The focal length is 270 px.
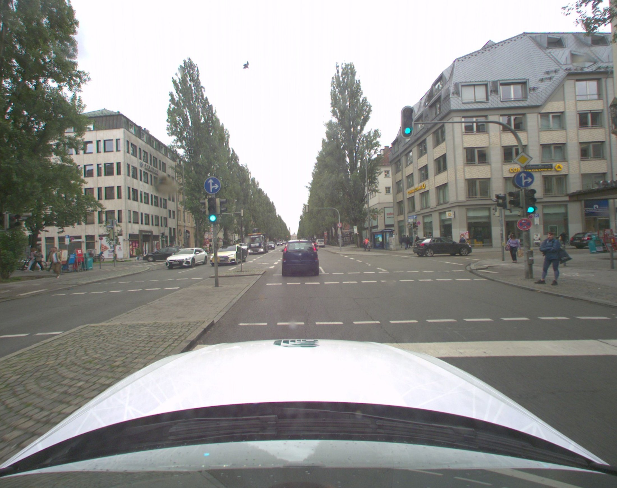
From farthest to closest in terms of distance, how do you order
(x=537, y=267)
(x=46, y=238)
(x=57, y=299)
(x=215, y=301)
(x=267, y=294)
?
(x=46, y=238)
(x=537, y=267)
(x=57, y=299)
(x=267, y=294)
(x=215, y=301)

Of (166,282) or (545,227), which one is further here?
(545,227)

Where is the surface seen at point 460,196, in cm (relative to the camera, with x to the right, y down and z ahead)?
(1598, -503, 2986)

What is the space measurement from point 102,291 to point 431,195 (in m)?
35.4

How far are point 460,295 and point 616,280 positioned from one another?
5532 millimetres

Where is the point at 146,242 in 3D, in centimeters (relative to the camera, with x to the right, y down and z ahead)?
(-2611, -28, 4209)

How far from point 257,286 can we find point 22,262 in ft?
48.4

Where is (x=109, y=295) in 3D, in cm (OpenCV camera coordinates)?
(-691, 175, 905)

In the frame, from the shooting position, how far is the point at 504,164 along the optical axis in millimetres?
29948

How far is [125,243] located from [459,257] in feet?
130

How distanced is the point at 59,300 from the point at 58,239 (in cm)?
3940

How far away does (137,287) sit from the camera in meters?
10.6

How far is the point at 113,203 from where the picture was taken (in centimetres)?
3610

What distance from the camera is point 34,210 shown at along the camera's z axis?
22.7 m

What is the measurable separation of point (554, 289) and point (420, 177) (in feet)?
107

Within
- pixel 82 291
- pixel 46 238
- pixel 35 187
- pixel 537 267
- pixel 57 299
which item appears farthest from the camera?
pixel 46 238

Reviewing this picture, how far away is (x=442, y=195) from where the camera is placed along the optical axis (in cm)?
3374

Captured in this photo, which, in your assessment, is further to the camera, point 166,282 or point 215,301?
point 166,282

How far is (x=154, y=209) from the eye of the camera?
44.2 m

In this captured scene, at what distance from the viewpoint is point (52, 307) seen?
729 cm

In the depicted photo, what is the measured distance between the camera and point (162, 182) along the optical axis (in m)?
48.0

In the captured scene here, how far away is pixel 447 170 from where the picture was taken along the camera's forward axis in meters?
31.5

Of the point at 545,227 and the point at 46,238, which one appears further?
the point at 46,238
